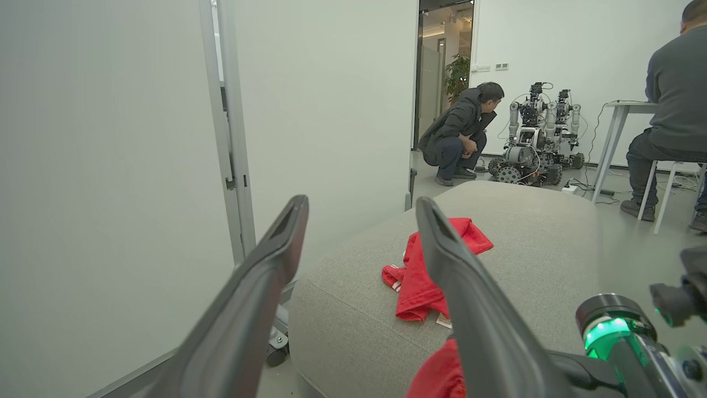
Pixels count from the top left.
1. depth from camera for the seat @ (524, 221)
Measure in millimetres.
about 753 mm
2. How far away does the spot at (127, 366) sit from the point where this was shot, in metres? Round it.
about 0.61 m
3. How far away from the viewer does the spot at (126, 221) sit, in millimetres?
about 579 mm
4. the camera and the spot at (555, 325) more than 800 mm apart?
no
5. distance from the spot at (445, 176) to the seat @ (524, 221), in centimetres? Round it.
about 180 cm
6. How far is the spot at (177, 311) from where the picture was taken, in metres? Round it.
about 0.69 m
